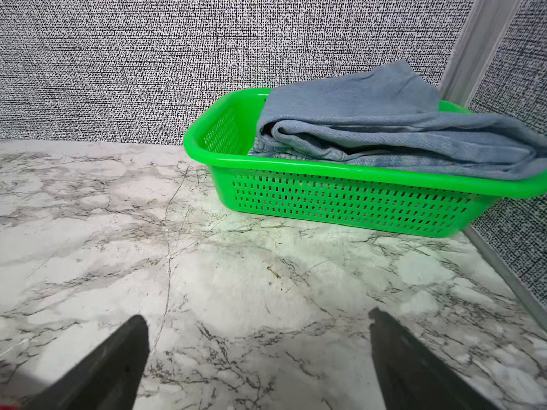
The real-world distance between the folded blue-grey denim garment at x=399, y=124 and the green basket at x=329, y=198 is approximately 94 mm.
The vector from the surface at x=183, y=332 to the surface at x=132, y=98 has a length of 461 mm.
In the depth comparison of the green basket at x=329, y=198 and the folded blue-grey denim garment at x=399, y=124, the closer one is the folded blue-grey denim garment.
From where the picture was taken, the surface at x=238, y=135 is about 429 mm away.
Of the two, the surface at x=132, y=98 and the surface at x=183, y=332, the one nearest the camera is the surface at x=183, y=332.
